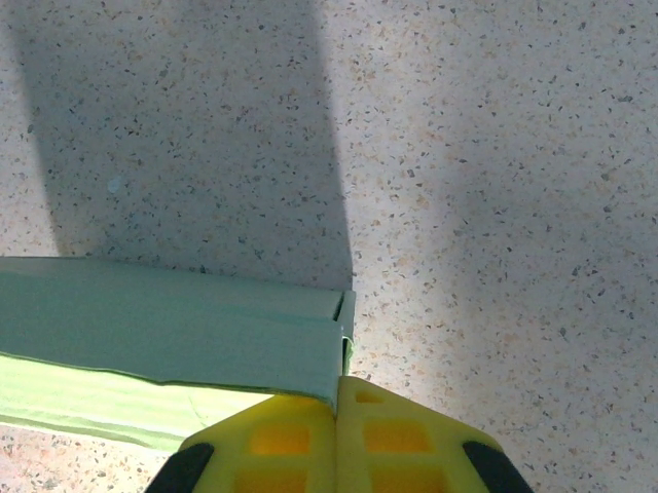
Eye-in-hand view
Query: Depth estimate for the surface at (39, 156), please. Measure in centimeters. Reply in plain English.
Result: Measured from the camera, the surface at (39, 156) is 23.3 cm away.
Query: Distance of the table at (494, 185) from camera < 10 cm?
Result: No
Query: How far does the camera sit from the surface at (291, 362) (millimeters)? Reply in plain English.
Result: From the viewpoint of this photo, the surface at (291, 362) is 83 mm away.
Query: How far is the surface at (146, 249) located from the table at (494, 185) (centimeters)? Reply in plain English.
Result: The surface at (146, 249) and the table at (494, 185) are 19.2 cm apart.
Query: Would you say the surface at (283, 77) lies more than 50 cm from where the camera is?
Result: No
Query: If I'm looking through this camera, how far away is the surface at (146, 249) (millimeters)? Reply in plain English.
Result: Measured from the camera, the surface at (146, 249) is 222 mm away.
